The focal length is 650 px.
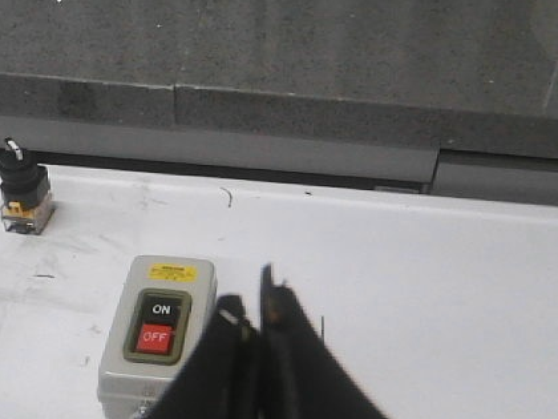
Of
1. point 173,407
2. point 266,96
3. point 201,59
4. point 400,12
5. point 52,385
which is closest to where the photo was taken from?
point 173,407

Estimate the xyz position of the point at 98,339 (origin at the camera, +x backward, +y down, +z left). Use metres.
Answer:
(-0.439, 0.086, 0.120)

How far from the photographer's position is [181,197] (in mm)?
557

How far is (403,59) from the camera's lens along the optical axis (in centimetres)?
57.4

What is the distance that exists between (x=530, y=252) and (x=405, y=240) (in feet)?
0.318

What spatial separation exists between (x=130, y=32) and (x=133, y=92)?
0.095m

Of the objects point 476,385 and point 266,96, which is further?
point 266,96

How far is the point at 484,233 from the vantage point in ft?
1.795

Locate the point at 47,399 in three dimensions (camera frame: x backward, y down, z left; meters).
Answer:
(-0.404, 0.115, 0.141)

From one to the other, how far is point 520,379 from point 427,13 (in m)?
0.369

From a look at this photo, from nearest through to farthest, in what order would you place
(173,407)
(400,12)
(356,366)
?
(173,407) → (356,366) → (400,12)

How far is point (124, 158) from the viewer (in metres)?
0.583

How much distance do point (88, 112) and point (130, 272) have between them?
0.175m

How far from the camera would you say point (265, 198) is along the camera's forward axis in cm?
56.3

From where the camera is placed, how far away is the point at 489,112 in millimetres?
514

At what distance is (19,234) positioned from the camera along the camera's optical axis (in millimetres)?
508

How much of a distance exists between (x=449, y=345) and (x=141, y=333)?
210 mm

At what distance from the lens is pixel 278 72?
0.542 meters

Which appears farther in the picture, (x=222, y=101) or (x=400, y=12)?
(x=400, y=12)

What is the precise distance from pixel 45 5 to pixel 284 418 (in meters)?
0.625

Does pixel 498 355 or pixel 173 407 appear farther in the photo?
pixel 498 355

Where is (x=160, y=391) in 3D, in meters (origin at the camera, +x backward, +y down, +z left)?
(-0.368, 0.100, 0.066)

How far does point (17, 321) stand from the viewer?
44.6cm
